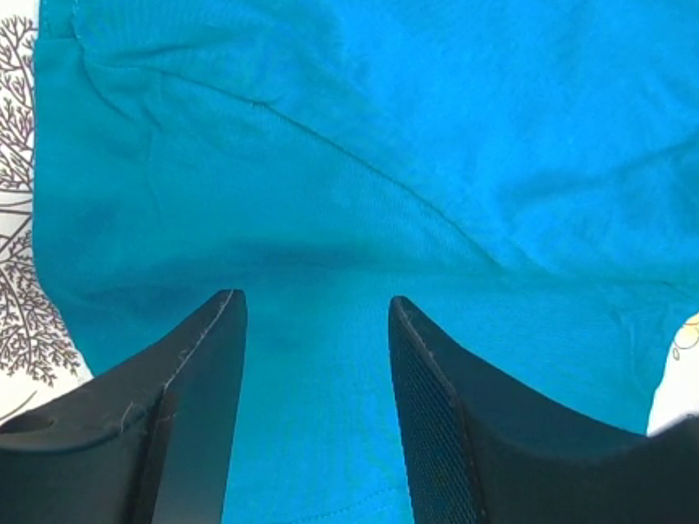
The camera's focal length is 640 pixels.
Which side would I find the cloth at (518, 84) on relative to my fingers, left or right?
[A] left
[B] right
[B] right
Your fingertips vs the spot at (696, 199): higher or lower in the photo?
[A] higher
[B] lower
[B] lower
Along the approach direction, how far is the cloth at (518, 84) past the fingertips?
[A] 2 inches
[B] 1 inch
[A] 2 inches
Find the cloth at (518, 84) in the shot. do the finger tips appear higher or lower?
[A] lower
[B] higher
[A] lower
